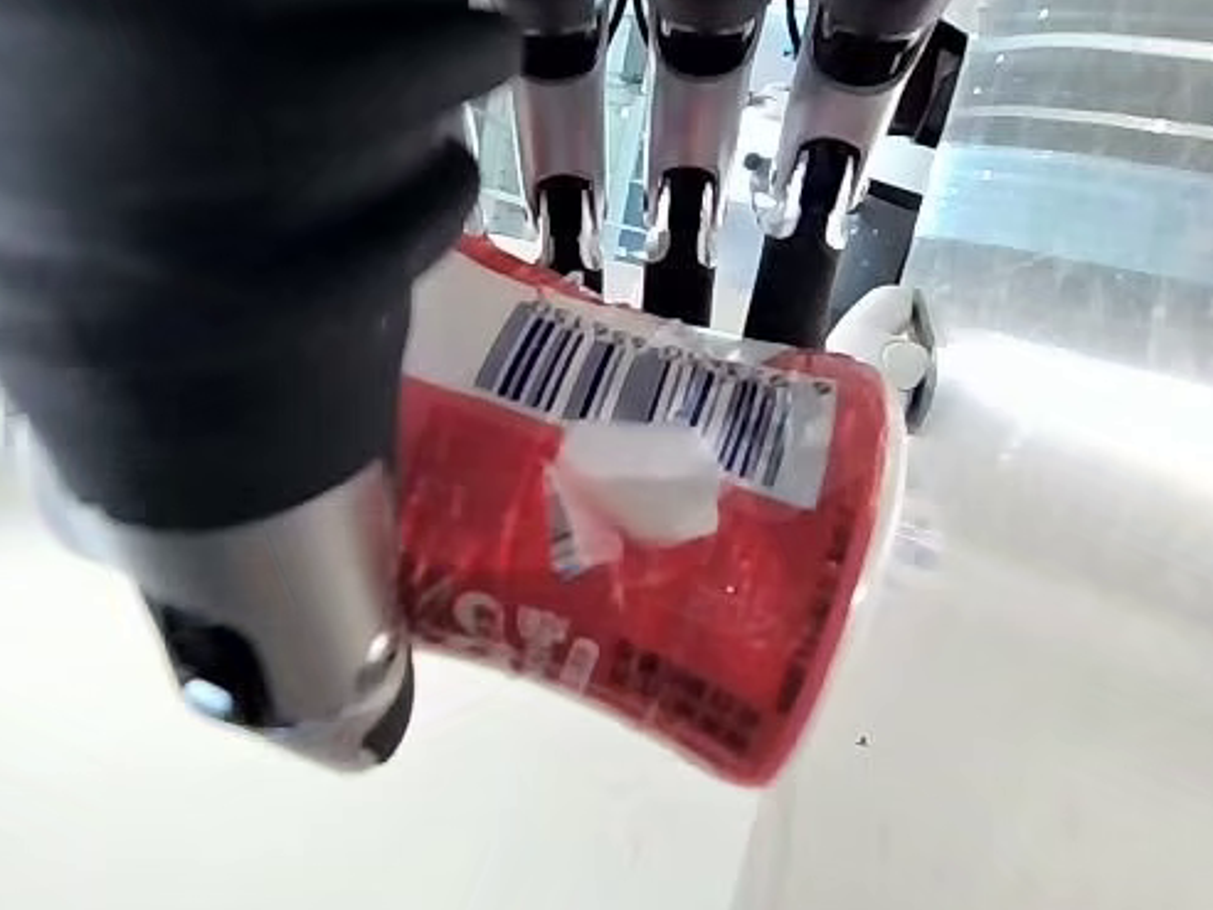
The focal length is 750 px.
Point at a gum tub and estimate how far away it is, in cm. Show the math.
Location: (654, 526)
Edges: (564, 691), (679, 327)
Size in the image = √((679 - 564)² + (691 - 327)²) = 382 px
Actual size ≈ 4.9 cm
Depth = focal length · actual size / size in the image = 750 · 4.9 / 382 = 9.6 cm
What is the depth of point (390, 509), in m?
0.08
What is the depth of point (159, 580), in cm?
6.7
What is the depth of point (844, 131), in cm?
12.8
